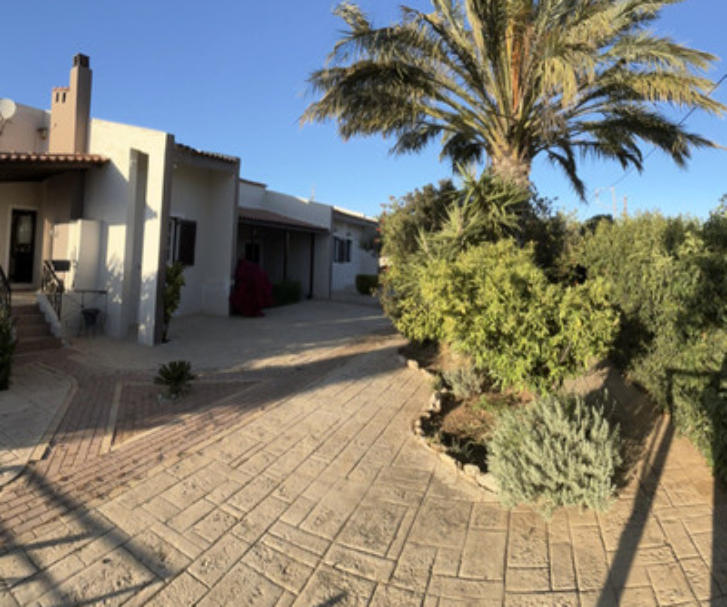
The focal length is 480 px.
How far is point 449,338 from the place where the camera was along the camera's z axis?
496 cm

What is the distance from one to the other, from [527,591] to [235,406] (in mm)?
4498

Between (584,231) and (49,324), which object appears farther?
(49,324)

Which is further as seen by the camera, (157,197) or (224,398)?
(157,197)

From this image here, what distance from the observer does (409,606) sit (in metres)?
3.03

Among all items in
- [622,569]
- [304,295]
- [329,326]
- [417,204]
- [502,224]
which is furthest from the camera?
[304,295]

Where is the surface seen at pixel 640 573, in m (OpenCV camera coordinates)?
(1.72, 1.63, 2.95)

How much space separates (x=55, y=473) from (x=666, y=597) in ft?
16.8

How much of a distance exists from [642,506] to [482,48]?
7529 mm

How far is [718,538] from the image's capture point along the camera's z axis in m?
3.09

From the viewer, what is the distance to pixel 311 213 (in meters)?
20.6

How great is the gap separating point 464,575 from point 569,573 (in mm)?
656

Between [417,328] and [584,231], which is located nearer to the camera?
[417,328]

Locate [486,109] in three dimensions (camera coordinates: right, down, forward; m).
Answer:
(2.43, -3.82, 8.71)

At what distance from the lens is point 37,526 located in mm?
4227

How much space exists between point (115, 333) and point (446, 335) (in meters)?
8.90

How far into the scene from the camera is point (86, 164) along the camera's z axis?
1141cm

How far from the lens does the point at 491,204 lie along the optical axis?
7.71m

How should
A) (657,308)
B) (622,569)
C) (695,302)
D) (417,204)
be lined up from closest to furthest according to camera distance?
(622,569)
(695,302)
(657,308)
(417,204)

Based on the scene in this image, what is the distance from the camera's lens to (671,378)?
4343mm

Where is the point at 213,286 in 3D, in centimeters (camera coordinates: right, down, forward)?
(-423, -64, 1462)

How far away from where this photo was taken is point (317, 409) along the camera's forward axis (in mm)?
6296

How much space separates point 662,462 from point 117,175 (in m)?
11.7
